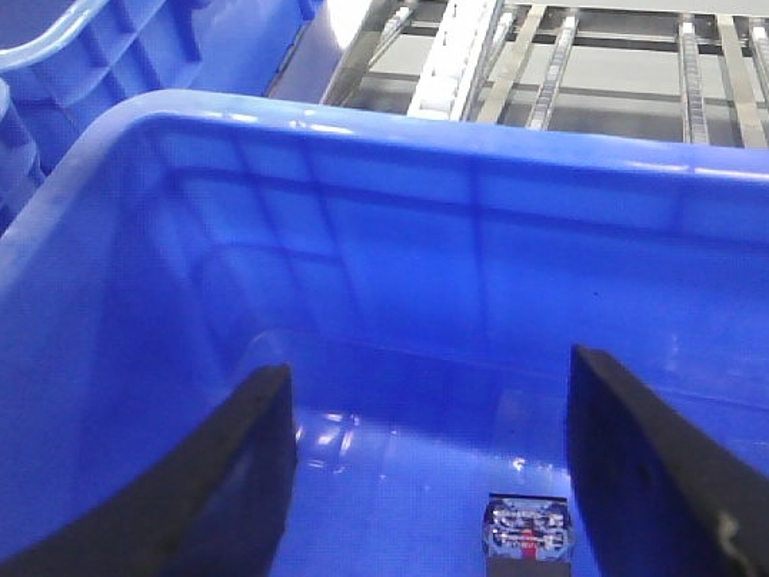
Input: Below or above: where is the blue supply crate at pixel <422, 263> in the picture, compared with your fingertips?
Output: above
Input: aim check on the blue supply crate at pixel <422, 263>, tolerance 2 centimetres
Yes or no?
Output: no
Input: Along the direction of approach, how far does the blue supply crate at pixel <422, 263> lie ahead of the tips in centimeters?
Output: ~17.5 centimetres
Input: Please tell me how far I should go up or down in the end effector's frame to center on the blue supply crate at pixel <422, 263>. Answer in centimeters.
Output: 5.2 centimetres down
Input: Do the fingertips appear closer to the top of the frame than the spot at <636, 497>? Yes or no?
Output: yes
